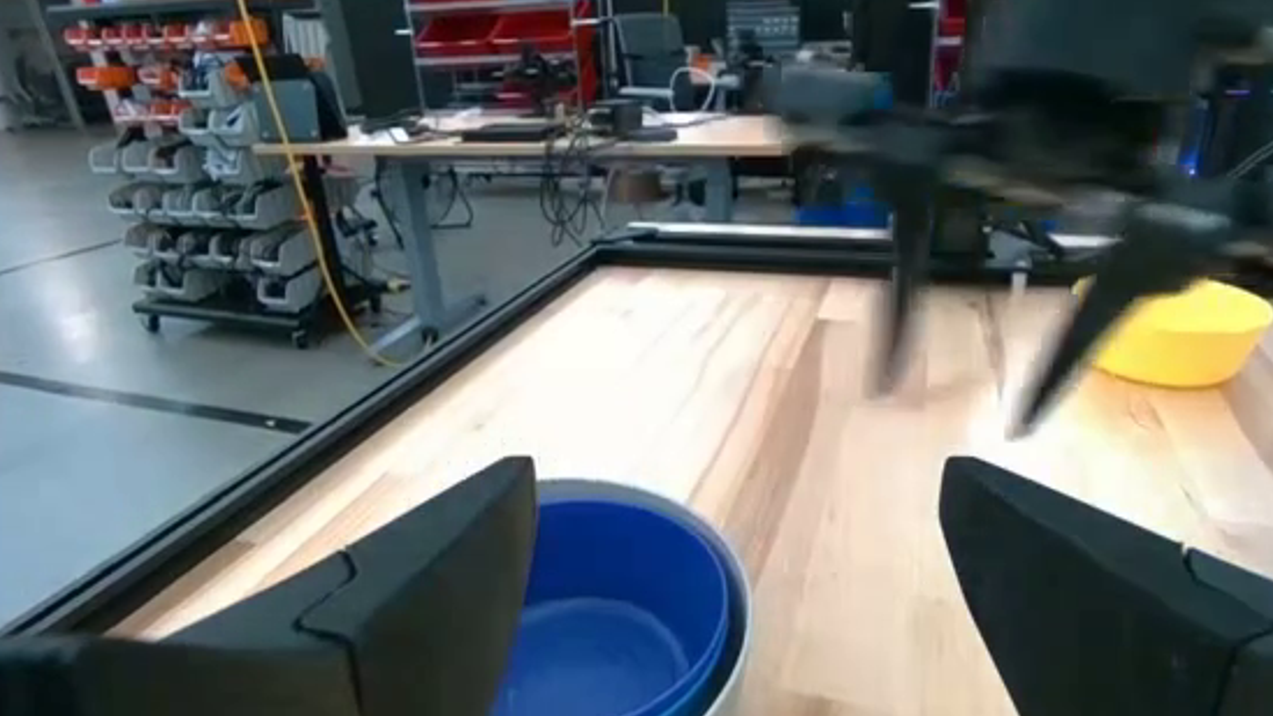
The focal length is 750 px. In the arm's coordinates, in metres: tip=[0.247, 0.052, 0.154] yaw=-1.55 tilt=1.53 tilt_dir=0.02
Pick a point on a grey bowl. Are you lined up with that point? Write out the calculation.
Grey bowl: pixel (724, 707)
Going straight down, the gripper lands: below the image
Gap right in the image ~ 0.002 m
Gap up in the image ~ 0.079 m
Image right, in the arm's axes = (cos(yaw), sin(yaw)) = (cos(-1.55), sin(-1.55)) = (0.021, -1.000)
Image up, in the arm's axes = (-sin(yaw), cos(yaw)) = (1.000, 0.021)
Move = gap right * image right + gap up * image up = 0.002 * (0.021, -1.000) + 0.079 * (1.000, 0.021) = (0.079, 0.000) m
New position = tip + move = (0.247, 0.052) + (0.079, 0.000) = (0.326, 0.052) m
Distance to move = sqrt(0.079**2 + 0.000**2) = 0.079 m
Lined up (within 0.02 m)? 0.079 >= 0.02, so no
